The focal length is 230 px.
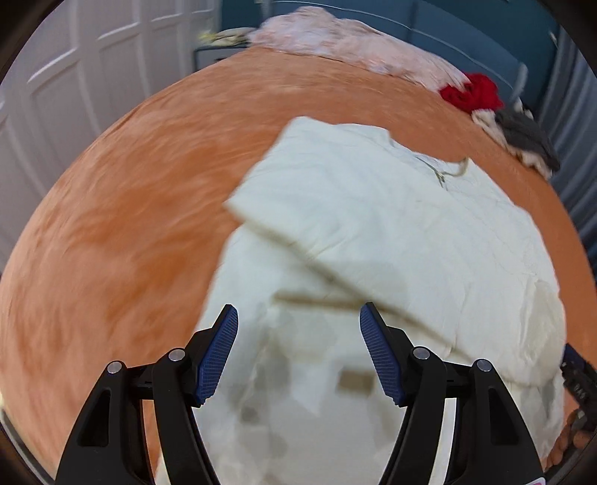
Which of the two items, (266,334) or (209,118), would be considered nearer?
(266,334)

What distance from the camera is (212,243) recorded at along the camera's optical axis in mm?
212

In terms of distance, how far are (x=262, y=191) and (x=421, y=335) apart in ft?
0.640

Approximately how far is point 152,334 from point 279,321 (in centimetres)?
11.0

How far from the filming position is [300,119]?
31.8 centimetres

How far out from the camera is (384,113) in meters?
0.453

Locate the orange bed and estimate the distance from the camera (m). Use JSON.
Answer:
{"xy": [131, 205], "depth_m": 0.223}

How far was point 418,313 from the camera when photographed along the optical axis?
0.171m

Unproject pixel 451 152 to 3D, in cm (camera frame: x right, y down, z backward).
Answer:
(34.0, -22.2, -40.4)

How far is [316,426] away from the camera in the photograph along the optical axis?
0.119 metres

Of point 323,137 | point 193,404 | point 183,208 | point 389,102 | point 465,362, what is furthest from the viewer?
point 389,102

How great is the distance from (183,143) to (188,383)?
345 millimetres

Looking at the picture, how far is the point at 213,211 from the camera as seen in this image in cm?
23.3

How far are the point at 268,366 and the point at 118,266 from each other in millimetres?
179

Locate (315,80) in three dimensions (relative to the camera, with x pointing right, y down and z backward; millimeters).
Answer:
(47, -489, -534)

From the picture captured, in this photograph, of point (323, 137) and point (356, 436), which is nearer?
point (356, 436)

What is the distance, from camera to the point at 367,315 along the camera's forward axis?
0.346ft

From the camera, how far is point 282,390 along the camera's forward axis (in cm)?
13.2
